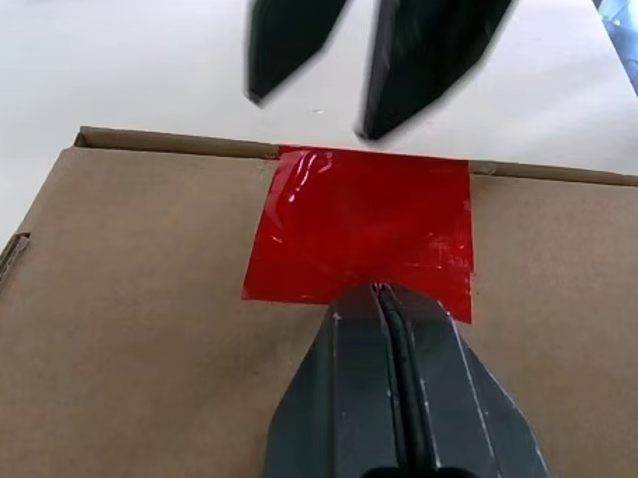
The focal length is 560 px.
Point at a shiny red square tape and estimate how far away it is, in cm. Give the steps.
Position in the image: (363, 229)
Edge pixels: (260, 220), (472, 242)
Span in the image = √((472 − 260)² + (242 − 220)²) = 213 px
True span ≈ 4.5 cm
Distance from the camera = focal length × true span ÷ span in the image = 560 × 4.5 ÷ 213 = 11.8 cm
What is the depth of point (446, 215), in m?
0.12
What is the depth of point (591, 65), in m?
0.28
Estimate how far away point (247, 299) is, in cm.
10.5
